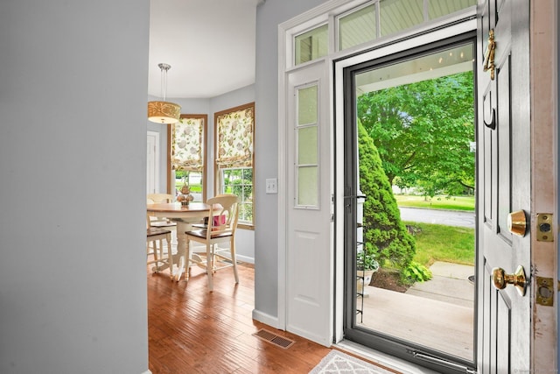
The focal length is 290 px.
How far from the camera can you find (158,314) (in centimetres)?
258

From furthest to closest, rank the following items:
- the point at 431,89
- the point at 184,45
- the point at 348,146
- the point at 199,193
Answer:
the point at 199,193 > the point at 184,45 > the point at 431,89 > the point at 348,146

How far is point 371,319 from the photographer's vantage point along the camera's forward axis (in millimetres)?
2314

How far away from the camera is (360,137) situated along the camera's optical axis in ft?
9.49

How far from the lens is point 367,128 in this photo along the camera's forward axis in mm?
2928

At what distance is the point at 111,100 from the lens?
1.52 meters

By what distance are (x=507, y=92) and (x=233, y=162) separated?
13.7 ft

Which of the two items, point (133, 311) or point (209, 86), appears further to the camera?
point (209, 86)

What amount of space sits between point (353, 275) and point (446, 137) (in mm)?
1633

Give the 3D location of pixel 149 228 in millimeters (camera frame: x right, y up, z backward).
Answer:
(-1720, -541, -3811)

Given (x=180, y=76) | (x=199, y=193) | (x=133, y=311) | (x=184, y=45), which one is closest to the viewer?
(x=133, y=311)

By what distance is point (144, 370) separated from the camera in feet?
5.37

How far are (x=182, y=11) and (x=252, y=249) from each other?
3.17 m

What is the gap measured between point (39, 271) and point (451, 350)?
7.83 feet

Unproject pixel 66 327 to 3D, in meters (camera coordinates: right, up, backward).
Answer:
(-1.01, -0.67, -1.38)

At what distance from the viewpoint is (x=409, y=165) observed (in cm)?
292

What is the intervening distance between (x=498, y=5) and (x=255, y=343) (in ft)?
7.31

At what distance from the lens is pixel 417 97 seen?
2.79 meters

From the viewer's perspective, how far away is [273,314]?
2346 mm

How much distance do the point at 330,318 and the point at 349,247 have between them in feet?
1.67

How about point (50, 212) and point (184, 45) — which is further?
point (184, 45)

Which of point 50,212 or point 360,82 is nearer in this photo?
point 50,212

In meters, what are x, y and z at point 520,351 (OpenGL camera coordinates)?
(0.51, -0.35, -0.62)
